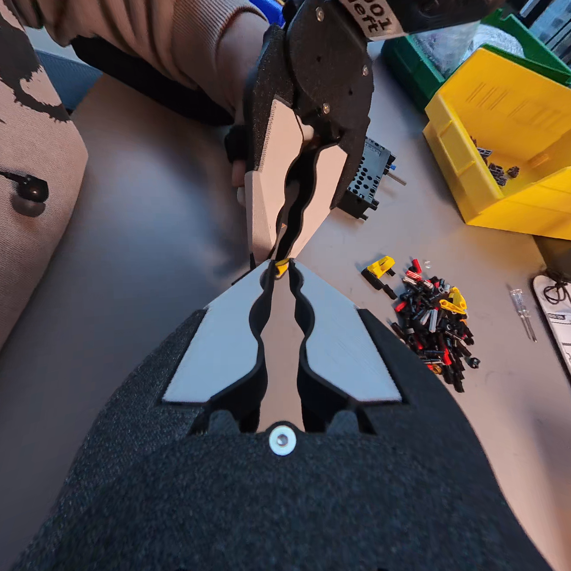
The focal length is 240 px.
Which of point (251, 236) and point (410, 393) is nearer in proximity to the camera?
point (410, 393)

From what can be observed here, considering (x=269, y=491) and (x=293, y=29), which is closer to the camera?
(x=269, y=491)

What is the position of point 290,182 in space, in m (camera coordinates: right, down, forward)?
(0.004, -0.082, 0.190)

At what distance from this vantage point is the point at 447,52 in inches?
14.38

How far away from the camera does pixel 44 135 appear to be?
15.0 cm

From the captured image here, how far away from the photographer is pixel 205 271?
0.612 feet

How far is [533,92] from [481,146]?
0.083 metres

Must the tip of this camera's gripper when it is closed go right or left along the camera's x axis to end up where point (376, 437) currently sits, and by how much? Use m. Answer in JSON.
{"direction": "right", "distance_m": 0.020}

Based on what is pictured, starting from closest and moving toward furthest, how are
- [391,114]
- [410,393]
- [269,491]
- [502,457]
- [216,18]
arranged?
[269,491] → [410,393] → [216,18] → [502,457] → [391,114]

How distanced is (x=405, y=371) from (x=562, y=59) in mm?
6372

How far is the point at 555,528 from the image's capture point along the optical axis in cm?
18.2

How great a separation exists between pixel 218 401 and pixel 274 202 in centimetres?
12.1

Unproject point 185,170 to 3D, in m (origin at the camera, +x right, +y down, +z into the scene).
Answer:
(-0.092, -0.105, 0.220)

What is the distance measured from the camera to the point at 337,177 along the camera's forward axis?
0.564ft

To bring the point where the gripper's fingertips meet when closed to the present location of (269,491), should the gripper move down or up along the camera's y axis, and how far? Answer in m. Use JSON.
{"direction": "down", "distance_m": 0.053}

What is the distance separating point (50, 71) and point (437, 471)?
389 mm

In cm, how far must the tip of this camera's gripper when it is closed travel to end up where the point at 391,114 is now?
38.6

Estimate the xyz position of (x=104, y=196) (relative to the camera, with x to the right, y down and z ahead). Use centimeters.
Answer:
(-14.1, -7.0, 18.7)

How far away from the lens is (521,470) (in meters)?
0.195

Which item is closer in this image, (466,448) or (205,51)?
(466,448)

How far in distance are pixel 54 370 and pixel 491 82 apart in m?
0.570

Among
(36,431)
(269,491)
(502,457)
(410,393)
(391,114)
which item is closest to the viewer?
(269,491)

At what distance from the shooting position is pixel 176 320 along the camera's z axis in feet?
0.544

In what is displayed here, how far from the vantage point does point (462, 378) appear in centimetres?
21.0

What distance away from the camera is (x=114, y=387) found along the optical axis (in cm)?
14.1

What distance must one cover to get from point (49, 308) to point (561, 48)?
6.519m

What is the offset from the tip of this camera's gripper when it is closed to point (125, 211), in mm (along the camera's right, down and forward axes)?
(-125, -43, 34)
